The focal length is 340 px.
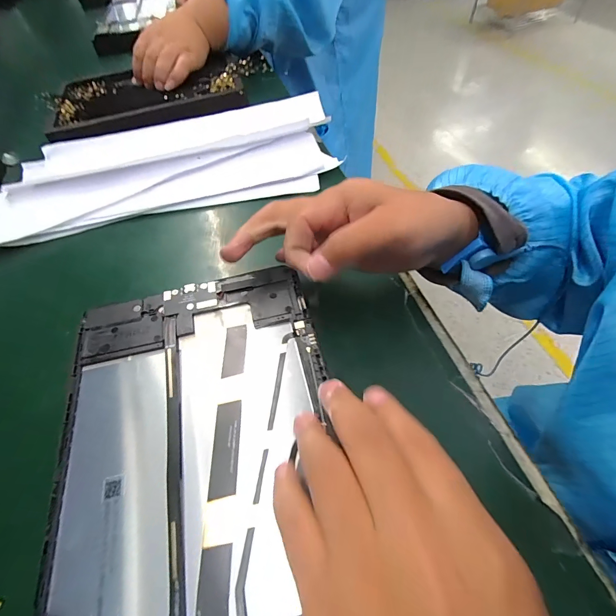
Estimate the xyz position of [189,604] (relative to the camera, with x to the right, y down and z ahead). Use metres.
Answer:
(-0.051, 0.125, 0.144)

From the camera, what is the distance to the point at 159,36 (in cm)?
40.9

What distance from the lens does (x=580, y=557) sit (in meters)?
0.173

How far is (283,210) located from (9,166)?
379mm

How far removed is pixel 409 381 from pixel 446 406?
25 millimetres

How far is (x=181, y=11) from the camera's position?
416 mm

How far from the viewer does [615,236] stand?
0.212 meters

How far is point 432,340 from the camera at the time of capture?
0.237 m

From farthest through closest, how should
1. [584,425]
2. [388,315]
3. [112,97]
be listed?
[112,97]
[388,315]
[584,425]

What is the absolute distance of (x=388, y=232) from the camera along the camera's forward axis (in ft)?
0.565

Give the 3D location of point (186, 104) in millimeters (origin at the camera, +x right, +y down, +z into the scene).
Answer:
(-148, -246, 400)

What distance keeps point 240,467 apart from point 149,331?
0.338ft

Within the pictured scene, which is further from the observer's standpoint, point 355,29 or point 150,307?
point 355,29

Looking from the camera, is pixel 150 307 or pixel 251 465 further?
pixel 150 307

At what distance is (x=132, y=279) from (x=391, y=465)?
0.837 feet

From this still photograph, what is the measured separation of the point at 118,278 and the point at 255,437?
19.5 centimetres

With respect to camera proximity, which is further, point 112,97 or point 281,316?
point 112,97

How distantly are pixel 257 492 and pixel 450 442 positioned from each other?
114 mm

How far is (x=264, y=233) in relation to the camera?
0.697 ft

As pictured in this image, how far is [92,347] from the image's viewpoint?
208 mm

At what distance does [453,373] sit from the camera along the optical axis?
22.4cm

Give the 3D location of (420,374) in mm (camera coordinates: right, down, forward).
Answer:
(72, 43, 227)

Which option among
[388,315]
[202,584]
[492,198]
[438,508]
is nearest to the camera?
[438,508]
